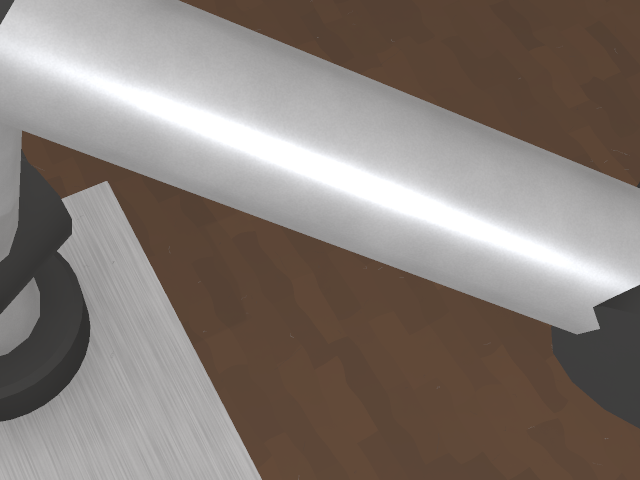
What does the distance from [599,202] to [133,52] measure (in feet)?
0.57

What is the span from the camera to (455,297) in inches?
62.06

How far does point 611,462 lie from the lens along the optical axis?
1.46 metres

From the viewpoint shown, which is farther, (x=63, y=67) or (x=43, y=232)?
(x=43, y=232)

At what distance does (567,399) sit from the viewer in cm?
150.1

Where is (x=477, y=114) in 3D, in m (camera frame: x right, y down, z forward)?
(0.227, -0.181, 1.736)

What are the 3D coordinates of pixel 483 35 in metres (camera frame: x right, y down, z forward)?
(0.246, -0.308, 1.816)

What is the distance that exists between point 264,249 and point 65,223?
3.325ft

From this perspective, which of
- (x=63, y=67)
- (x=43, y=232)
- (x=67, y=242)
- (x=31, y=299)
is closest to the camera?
(x=63, y=67)

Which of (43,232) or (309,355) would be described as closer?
(43,232)

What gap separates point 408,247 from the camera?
1.403 feet

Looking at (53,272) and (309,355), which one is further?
(309,355)

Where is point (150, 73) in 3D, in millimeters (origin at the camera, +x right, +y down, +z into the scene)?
(-55, -54, 392)

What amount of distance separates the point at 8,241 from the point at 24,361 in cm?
10.2

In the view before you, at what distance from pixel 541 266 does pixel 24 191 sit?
0.27 meters

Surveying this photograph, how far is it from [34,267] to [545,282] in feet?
0.90

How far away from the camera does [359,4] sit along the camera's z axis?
184.7 cm

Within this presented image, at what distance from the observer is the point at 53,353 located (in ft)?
2.10

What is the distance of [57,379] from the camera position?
2.133 feet

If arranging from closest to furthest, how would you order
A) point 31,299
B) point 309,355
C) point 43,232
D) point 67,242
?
point 43,232 < point 31,299 < point 67,242 < point 309,355

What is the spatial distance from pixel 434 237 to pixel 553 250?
44 millimetres

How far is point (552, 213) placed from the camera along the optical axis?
42.9 cm

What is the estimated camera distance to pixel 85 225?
72.4cm
